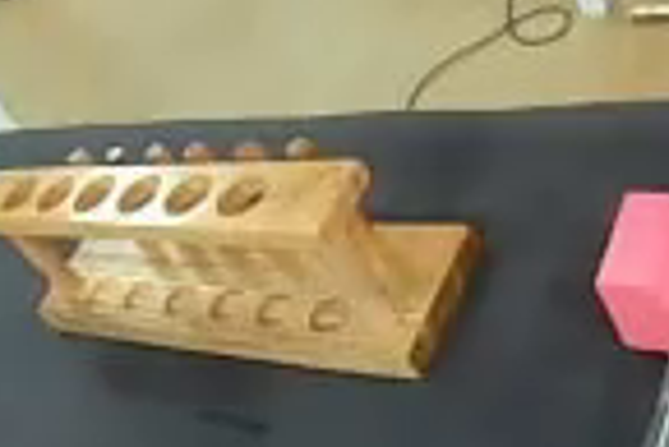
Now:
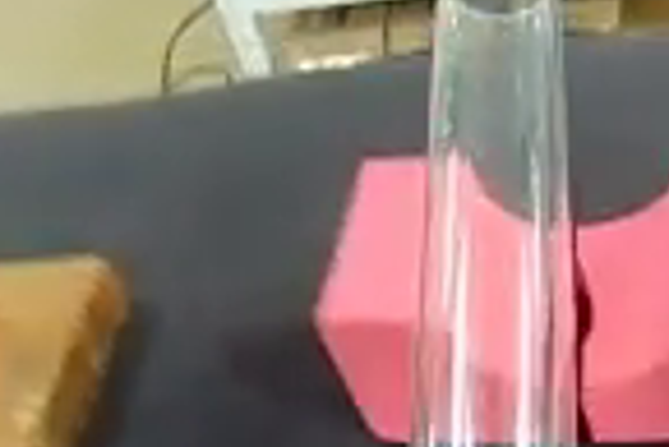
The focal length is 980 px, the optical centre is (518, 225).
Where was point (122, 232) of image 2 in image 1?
[479, 207]
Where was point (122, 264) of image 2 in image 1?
[479, 228]
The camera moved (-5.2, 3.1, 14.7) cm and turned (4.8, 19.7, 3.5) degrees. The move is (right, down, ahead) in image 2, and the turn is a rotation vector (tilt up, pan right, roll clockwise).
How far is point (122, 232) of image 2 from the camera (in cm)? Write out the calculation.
Match in image 1: (479, 207)
Lens distortion: too large to triangulate
Depth by eye ≈ 24.8 cm
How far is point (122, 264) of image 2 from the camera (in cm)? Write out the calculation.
Match in image 1: (479, 228)
Lens distortion: too large to triangulate
Depth by eye ≈ 24.0 cm
